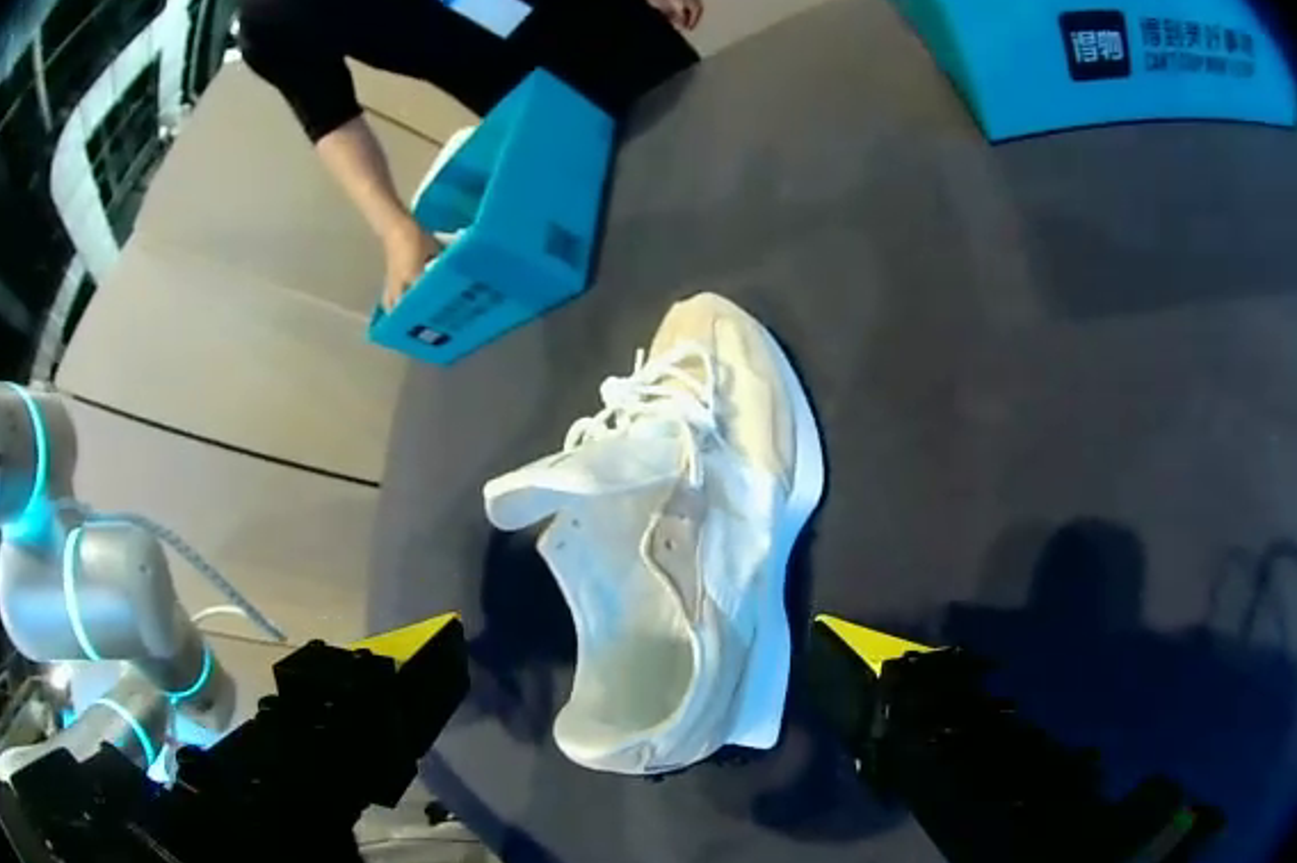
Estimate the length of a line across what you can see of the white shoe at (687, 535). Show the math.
Actual size ~ 15.2 cm
Endpoints: (556, 576), (820, 495)
Apparent size = sqrt((820 - 556)**2 + (576 - 495)**2) = 276 px
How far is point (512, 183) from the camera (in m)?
0.423
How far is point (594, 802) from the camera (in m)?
0.316
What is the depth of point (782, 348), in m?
0.307
